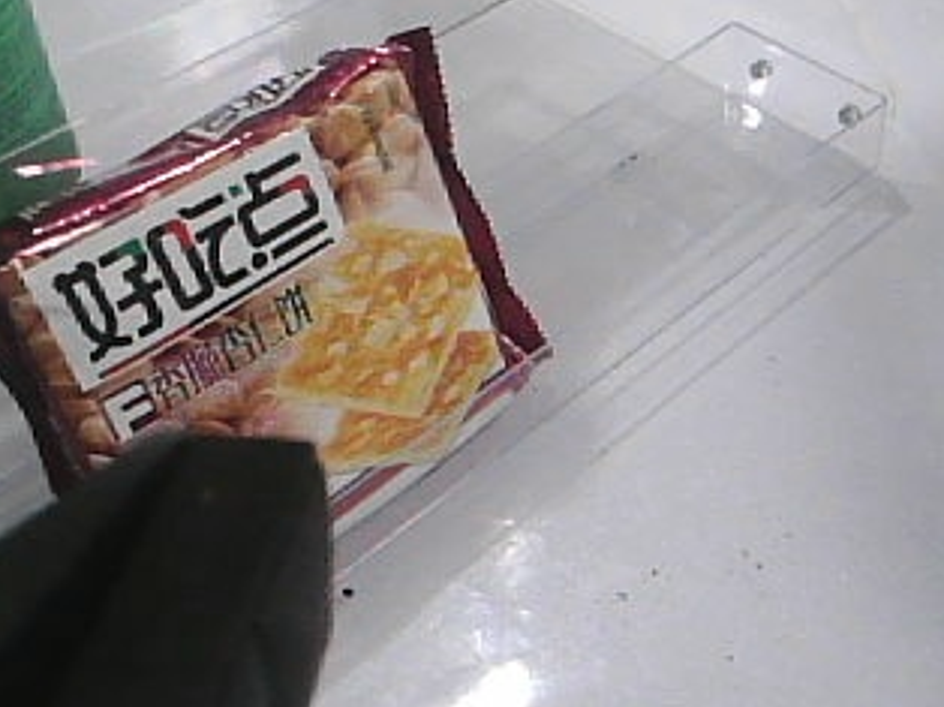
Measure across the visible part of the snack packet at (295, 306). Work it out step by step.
True size ≈ 13.9 cm
Edges: (39, 446), (477, 208)
Size in the image = √((477 - 39)² + (446 - 208)²) = 498 px
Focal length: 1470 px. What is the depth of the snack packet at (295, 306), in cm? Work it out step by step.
Distance = focal length · true size / size in the image = 1470 · 13.9 / 498 = 41.0 cm
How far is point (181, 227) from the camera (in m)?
0.386
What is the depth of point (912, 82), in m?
0.600
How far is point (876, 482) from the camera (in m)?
0.446
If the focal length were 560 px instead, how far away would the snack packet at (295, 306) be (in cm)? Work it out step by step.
Distance = focal length · true size / size in the image = 560 · 13.9 / 498 = 15.6 cm
